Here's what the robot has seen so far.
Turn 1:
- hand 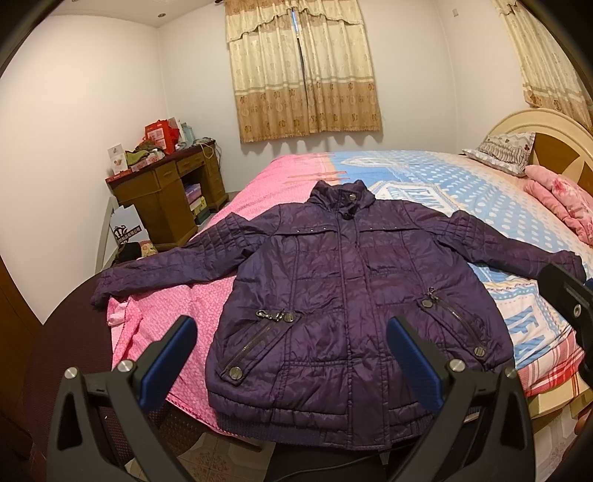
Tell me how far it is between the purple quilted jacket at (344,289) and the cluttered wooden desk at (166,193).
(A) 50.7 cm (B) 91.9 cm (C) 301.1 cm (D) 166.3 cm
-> D
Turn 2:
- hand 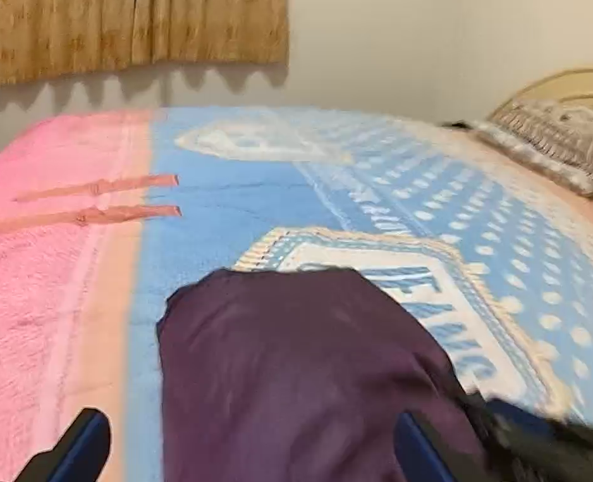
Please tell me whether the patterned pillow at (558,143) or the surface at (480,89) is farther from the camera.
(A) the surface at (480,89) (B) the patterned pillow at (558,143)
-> A
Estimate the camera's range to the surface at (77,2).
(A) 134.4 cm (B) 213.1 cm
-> A
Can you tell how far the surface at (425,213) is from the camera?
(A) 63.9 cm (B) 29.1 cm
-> A
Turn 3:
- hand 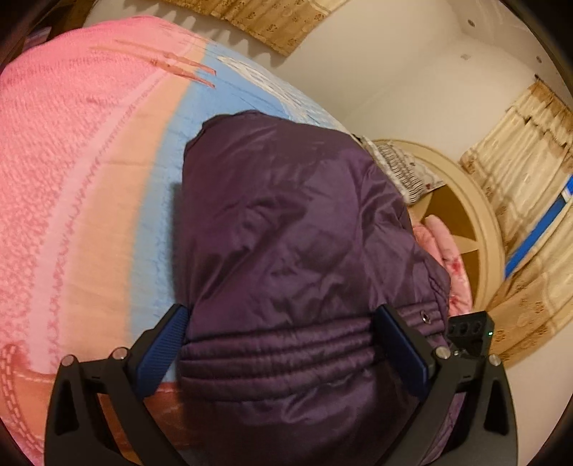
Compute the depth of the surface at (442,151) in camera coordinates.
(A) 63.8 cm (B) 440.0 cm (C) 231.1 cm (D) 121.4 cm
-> D
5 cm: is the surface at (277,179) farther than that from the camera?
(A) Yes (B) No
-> A
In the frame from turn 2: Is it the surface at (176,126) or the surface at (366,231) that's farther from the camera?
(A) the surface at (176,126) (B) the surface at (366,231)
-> A
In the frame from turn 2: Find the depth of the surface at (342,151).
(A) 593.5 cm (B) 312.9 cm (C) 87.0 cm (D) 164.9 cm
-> C
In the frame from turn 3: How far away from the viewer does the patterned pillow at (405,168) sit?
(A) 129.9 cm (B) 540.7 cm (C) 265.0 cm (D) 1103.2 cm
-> A
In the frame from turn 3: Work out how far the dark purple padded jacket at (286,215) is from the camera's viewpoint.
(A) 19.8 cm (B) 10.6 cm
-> B
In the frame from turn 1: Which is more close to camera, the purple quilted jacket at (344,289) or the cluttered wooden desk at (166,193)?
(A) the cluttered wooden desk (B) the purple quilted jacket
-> B
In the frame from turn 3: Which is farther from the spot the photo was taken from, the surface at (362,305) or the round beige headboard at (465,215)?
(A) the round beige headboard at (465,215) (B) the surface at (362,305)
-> A
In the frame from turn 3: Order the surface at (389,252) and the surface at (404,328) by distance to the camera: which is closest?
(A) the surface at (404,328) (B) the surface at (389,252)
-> A
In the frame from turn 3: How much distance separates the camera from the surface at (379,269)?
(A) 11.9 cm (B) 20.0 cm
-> A
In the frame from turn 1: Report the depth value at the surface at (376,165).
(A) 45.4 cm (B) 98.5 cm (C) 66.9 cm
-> B
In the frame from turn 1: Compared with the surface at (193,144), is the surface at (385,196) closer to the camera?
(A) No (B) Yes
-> B
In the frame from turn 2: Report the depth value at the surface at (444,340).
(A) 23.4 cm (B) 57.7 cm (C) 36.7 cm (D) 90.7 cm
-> C
